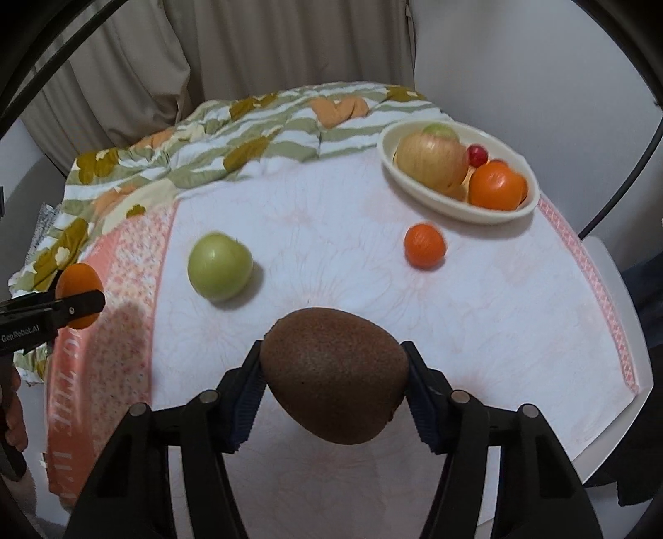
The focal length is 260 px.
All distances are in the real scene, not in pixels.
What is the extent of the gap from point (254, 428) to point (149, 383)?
0.11 metres

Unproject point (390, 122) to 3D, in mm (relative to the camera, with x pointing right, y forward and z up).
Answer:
(187, 686, 516)

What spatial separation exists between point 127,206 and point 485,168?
83.9cm

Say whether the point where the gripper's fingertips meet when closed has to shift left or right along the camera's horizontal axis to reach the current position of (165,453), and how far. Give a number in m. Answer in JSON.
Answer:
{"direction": "left", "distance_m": 0.055}

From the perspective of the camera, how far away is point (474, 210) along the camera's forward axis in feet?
0.62

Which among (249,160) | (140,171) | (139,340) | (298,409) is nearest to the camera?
(298,409)

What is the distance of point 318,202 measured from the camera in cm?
25.3

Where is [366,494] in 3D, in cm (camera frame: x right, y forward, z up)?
(2.2, 12.2, -13.7)

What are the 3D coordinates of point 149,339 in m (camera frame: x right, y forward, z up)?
(-0.172, 0.190, -0.053)

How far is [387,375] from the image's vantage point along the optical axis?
0.09m

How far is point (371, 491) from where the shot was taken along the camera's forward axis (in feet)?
0.40

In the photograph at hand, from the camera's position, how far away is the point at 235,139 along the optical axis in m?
0.70

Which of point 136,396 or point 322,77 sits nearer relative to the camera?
point 136,396

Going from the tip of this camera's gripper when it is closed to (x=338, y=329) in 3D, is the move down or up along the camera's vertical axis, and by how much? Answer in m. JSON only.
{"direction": "up", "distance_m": 0.019}

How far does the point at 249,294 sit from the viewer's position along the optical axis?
20.5 cm

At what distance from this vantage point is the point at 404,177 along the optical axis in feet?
0.70

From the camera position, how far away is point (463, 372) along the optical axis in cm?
15.8

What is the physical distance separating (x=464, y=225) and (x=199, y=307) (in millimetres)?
262

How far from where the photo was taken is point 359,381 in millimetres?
81

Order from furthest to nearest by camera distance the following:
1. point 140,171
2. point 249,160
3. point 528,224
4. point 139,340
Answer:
point 140,171 > point 249,160 > point 528,224 > point 139,340

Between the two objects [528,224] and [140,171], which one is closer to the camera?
[528,224]

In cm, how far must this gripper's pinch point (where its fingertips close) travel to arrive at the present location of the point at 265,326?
8.0

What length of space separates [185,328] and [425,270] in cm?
21.2

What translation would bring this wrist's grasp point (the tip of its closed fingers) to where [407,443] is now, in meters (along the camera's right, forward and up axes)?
(0.048, 0.009, -0.069)

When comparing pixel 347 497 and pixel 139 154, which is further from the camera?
pixel 139 154

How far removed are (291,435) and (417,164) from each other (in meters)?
0.24
